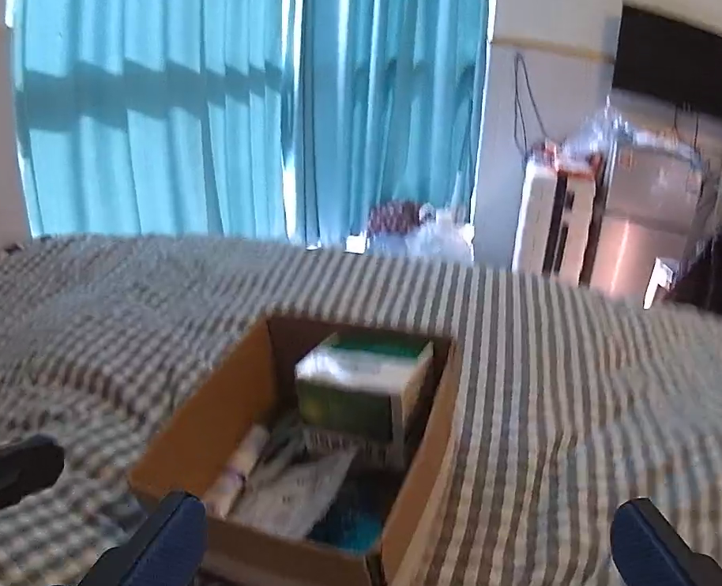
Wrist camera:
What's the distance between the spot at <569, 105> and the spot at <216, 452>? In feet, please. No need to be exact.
7
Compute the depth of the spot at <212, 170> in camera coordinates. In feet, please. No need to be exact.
5
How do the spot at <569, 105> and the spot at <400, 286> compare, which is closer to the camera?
spot at <400, 286>
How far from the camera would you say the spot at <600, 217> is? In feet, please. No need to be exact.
6
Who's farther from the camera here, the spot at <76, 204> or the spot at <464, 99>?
spot at <464, 99>
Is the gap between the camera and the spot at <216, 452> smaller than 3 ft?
yes
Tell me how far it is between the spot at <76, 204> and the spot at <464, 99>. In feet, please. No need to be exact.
6
